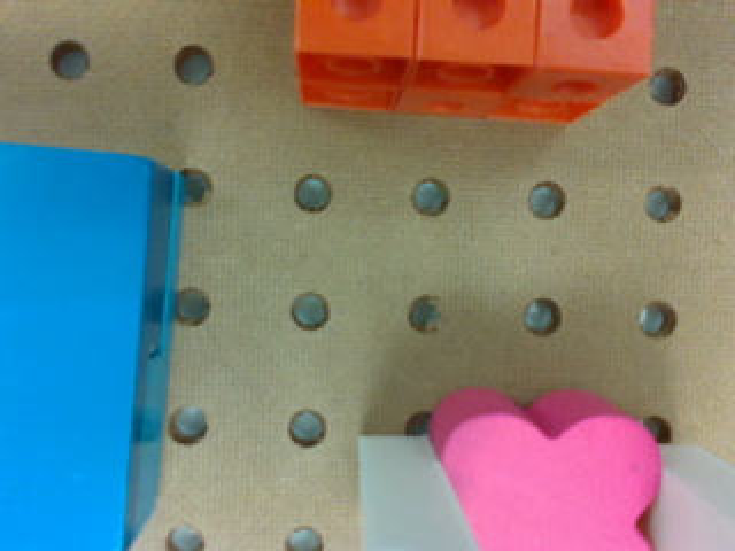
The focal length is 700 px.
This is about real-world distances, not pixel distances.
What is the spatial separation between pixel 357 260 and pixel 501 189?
34 mm

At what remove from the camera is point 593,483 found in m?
0.127

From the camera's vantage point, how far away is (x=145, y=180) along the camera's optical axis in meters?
0.116

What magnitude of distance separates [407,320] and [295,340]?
0.024m

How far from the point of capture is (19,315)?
115 mm

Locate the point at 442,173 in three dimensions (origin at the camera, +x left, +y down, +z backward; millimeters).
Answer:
(-15, -21, -148)

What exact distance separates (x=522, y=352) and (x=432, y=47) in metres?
0.070

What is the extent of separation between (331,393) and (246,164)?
5.1 centimetres

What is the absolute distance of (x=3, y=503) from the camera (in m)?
0.116

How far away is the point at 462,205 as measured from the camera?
0.148 metres

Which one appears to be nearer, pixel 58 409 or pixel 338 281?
pixel 58 409

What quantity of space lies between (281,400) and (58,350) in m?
0.048

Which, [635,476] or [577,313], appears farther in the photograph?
[577,313]

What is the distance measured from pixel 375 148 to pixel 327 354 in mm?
44

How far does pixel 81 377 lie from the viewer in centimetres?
11.6

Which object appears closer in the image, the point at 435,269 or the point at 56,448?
the point at 56,448

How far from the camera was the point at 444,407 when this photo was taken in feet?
0.460

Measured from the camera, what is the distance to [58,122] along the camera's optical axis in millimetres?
143

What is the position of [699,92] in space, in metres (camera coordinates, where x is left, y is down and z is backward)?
(-0.070, -0.038, -0.150)

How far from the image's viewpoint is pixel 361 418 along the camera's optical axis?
0.488 ft

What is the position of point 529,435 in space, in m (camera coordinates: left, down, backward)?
(-0.029, 0.029, -0.126)
